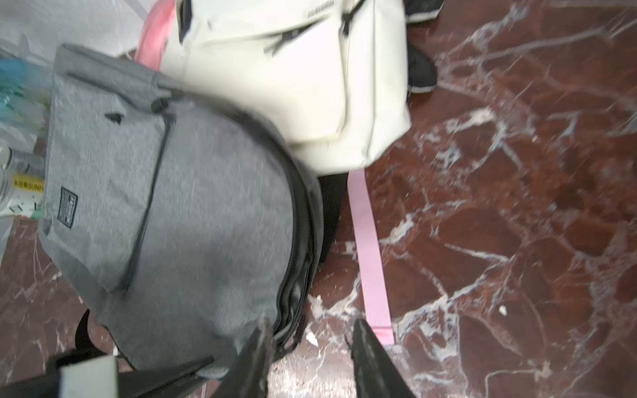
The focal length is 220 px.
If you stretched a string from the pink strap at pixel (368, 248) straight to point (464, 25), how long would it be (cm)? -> The distance is about 30.3 cm.
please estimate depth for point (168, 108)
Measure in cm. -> Around 24.9 cm.
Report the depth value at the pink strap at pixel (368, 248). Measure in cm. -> 26.4 cm, roughly.
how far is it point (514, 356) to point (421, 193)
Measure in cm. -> 16.5 cm or so.
